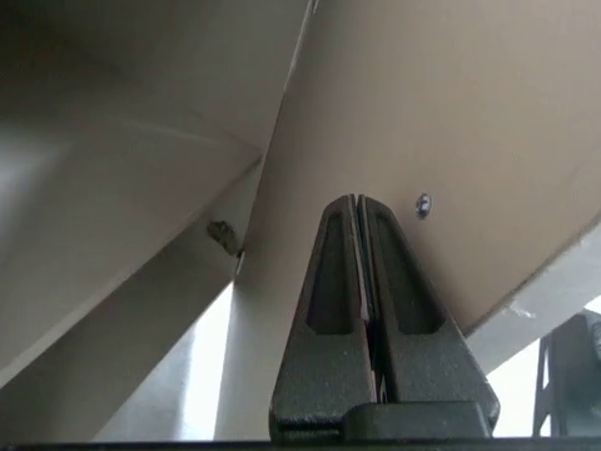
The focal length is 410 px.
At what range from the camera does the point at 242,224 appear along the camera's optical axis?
60.8cm

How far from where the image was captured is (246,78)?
47.4 centimetres

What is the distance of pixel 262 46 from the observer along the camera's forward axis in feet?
1.460

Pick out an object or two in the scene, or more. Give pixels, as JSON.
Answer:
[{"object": "small screw", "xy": [425, 206]}]

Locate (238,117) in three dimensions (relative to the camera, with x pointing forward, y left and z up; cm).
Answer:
(51.1, 7.5, 13.3)

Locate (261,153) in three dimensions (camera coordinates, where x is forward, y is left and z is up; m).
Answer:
(0.527, 0.049, 0.091)

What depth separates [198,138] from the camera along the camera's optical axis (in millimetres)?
500

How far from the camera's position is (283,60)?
0.446 metres

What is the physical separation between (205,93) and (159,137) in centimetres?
8.0

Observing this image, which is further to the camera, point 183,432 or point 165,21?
point 183,432

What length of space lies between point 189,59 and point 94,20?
12.0 cm

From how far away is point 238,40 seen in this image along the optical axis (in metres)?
0.450

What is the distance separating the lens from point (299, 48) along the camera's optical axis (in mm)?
430

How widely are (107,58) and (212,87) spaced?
0.459 ft

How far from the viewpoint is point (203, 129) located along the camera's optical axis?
1.685 ft

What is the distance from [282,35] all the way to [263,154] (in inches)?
5.95
